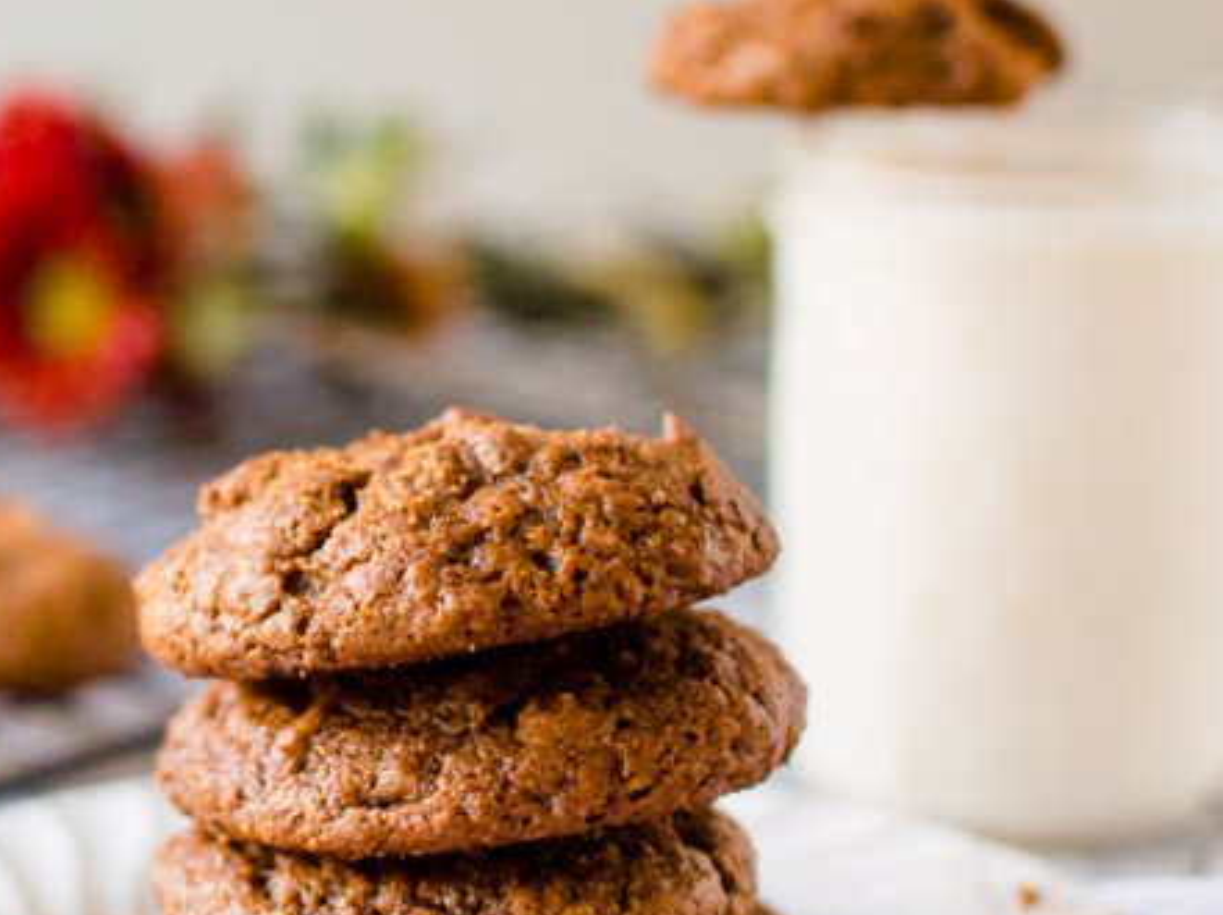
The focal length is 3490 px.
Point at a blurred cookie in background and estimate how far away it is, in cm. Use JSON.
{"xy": [855, 40], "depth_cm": 46.8}
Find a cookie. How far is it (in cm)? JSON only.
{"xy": [489, 738], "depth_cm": 37.0}
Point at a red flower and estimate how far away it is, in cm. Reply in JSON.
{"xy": [42, 264], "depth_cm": 66.1}
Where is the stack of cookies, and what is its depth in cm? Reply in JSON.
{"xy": [475, 777], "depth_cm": 36.7}
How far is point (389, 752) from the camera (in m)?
0.37
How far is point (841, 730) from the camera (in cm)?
51.7
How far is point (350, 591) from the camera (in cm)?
36.0
